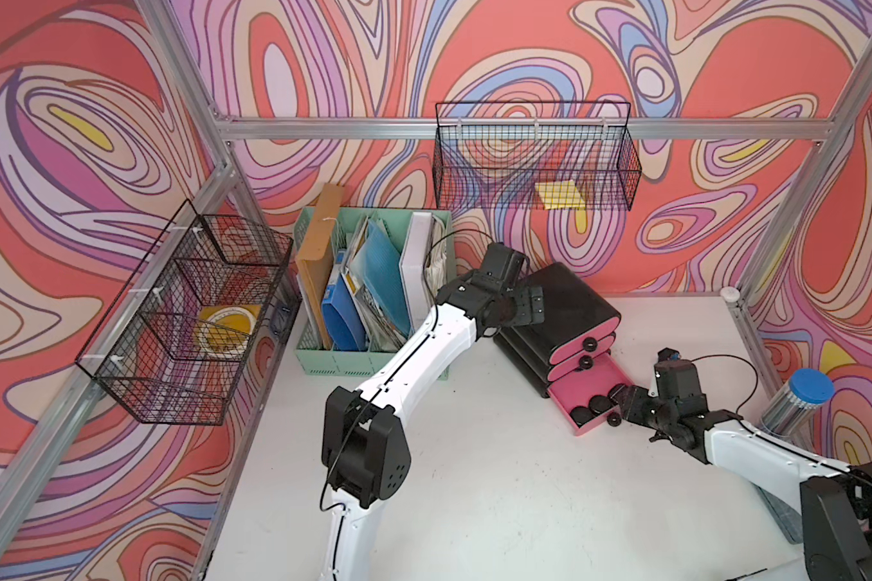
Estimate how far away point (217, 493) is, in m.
0.938
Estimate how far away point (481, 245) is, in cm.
115.7
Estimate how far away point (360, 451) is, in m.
0.558
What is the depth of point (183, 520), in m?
0.843
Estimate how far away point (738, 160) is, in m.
0.986
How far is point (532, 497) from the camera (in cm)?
89.6
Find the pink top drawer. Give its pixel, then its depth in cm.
(590, 342), 92.9 cm
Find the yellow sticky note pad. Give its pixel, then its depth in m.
(562, 194), 0.930 m
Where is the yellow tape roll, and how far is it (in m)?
(224, 330), 0.711 m
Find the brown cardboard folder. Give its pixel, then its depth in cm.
(316, 265), 82.3 cm
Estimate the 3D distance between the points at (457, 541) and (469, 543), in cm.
2.2
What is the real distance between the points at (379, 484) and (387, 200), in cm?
71.4
